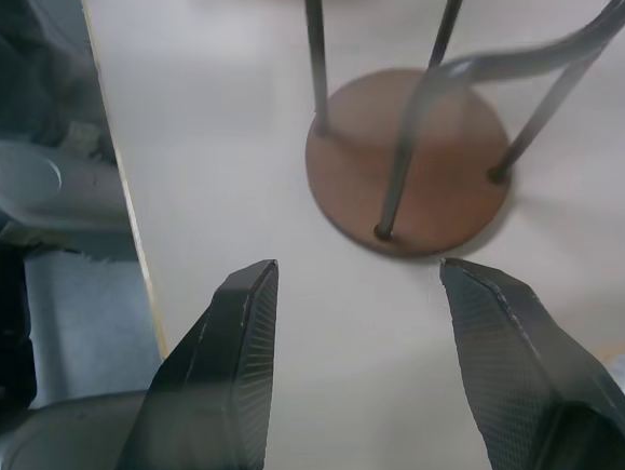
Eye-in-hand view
Question: Assess if the surface at (86,247) is at a larger distance from the camera than the surface at (477,133).
Answer: yes

Question: Tell which is farther away: the surface at (28,161) or the surface at (450,251).
Answer: the surface at (28,161)

Question: distance from camera to the surface at (386,120)?
Answer: roughly 8.8 inches

Question: the depth at the surface at (134,121)?
Answer: roughly 9.5 inches

Question: Give me the range from the camera to the surface at (27,190).
Answer: roughly 14.4 inches

Question: distance the surface at (28,161) and the surface at (450,251)
Answer: roughly 14.6 inches

Question: From the surface at (86,247), how far is the surface at (27,190)?
Answer: roughly 3.5 inches

Question: Estimate how far the surface at (134,121) lies from the surface at (477,133) in the physical scene.
Answer: roughly 7.4 inches

